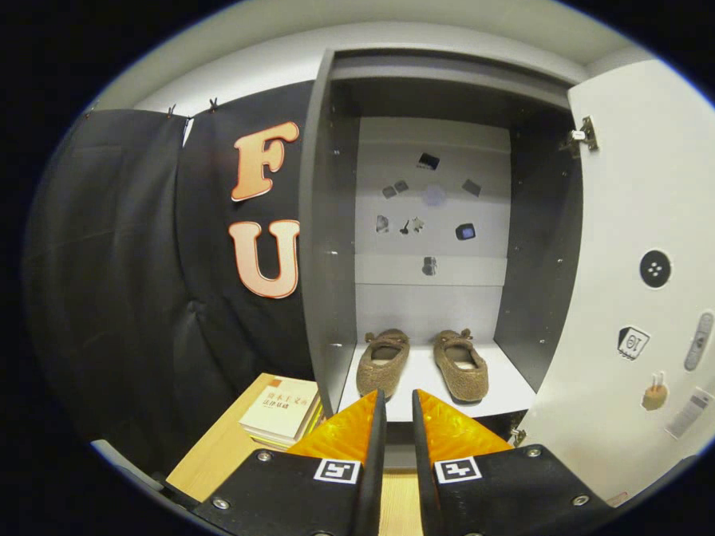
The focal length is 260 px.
**Question:** I want to know how far the open shoe cabinet at <325, 226> is from the camera. A rough figure will do.
**Answer:** 12 in

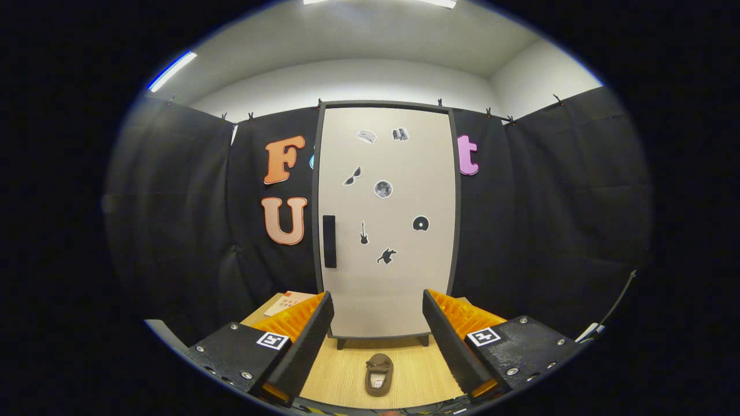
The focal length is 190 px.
**Question:** I want to know how far the closed cabinet door at <387, 219> is from the camera. A rough figure will do.
**Answer:** 18 in

